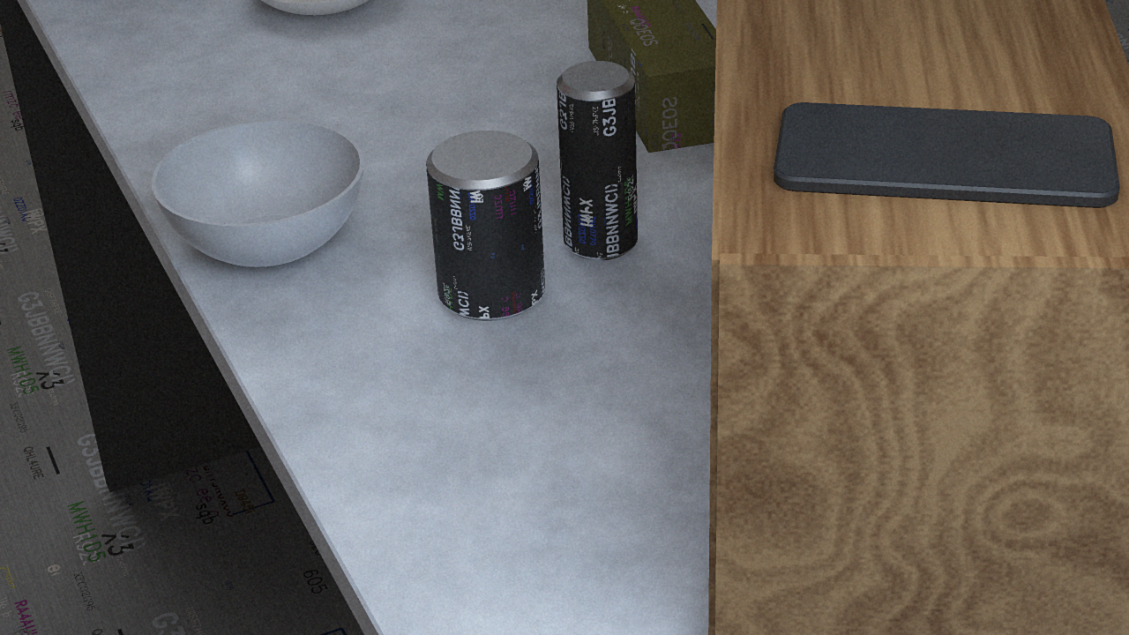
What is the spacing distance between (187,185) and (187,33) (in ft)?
1.086

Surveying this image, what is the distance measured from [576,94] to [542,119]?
24.8cm

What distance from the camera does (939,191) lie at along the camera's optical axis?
86.7 cm

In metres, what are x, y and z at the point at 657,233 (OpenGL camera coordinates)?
(0.067, 0.061, -1.341)

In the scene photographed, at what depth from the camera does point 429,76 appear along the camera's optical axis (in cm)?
155.6

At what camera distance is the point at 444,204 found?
3.974 feet

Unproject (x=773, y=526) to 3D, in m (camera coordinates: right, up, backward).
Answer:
(0.103, -0.103, -0.917)

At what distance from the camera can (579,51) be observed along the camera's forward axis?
158.3 centimetres

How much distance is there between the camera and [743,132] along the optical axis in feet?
3.053

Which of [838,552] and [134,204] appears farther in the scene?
[134,204]

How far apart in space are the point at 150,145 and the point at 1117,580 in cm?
86.1

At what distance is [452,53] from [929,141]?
0.755 m

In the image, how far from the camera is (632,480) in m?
1.115

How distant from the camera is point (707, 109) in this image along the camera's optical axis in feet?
4.682

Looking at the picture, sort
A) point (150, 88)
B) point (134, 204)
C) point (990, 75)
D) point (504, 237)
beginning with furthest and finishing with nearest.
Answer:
point (150, 88)
point (134, 204)
point (504, 237)
point (990, 75)

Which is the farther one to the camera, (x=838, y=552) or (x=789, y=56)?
(x=789, y=56)

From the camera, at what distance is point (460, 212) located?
3.962 feet
